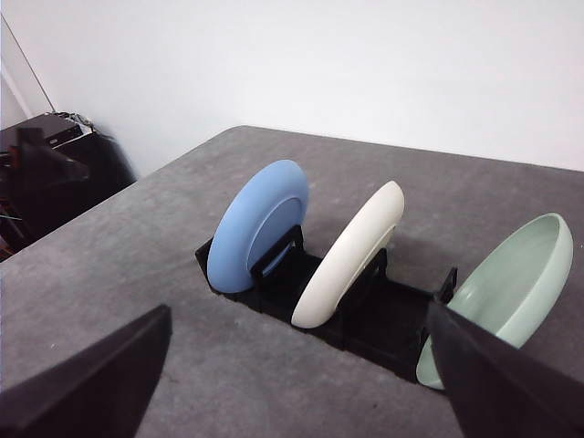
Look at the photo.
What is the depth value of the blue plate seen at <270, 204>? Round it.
0.49 m
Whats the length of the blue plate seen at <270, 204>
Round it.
0.19 m
